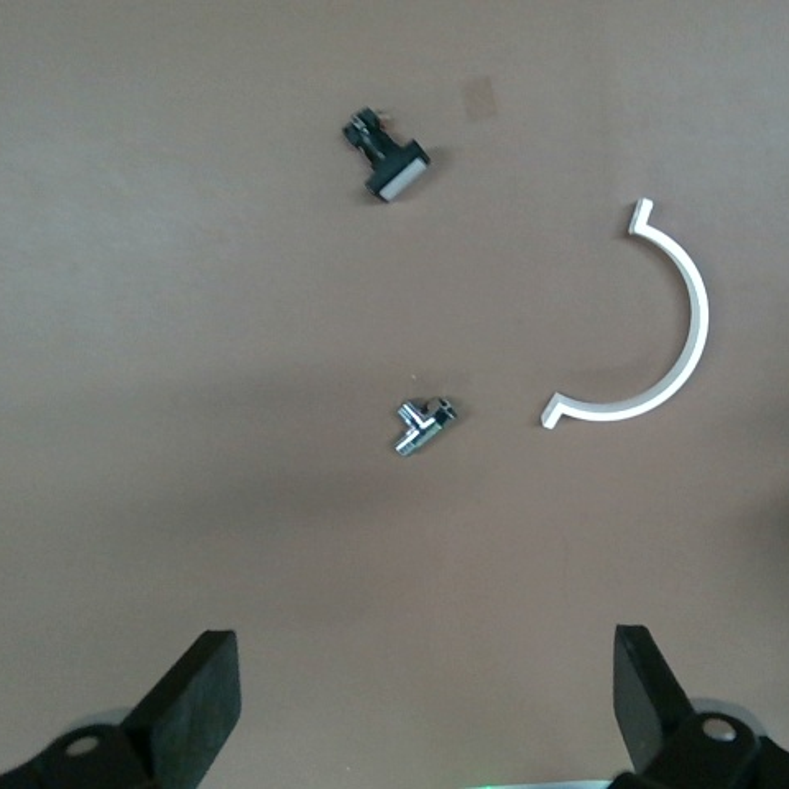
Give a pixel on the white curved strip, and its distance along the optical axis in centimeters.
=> [699, 316], 49.9 centimetres
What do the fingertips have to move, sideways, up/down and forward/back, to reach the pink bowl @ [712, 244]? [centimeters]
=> There isn't a pink bowl in this view.
